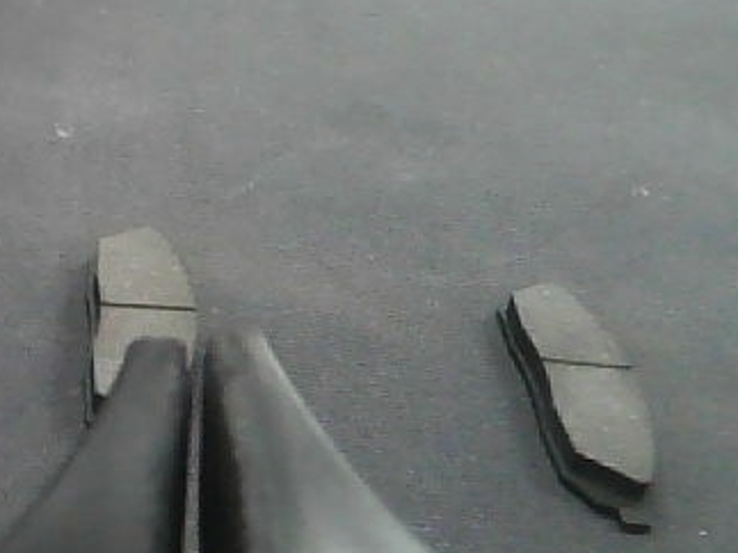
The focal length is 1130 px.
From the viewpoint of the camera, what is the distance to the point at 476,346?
43.8cm

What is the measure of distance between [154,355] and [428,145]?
463 millimetres

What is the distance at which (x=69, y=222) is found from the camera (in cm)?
44.0

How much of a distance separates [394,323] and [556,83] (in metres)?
0.299

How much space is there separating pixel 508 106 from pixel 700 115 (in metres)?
0.127

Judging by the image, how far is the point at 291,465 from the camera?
0.316ft

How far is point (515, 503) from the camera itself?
37.4cm

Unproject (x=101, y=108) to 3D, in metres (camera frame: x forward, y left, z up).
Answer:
(0.526, 0.127, 0.079)

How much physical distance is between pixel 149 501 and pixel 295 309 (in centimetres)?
33.8

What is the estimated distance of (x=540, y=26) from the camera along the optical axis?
0.768 metres

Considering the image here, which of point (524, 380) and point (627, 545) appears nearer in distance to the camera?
point (627, 545)

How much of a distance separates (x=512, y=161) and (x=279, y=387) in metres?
0.481

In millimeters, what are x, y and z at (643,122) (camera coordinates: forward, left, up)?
(661, -152, 88)

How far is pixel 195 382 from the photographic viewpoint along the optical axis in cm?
11.9

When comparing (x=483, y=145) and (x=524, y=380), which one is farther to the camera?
(x=483, y=145)

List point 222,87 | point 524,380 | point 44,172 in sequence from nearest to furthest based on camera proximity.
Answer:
point 524,380
point 44,172
point 222,87

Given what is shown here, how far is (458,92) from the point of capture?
2.094 ft

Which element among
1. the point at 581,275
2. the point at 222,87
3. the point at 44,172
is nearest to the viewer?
the point at 44,172

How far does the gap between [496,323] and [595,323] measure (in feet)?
0.116

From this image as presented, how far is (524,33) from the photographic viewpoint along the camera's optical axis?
752 millimetres

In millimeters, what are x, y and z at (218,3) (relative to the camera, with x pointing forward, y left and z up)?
(678, 91, 168)

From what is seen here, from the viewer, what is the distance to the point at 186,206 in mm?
471

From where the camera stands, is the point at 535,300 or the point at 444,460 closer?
the point at 444,460
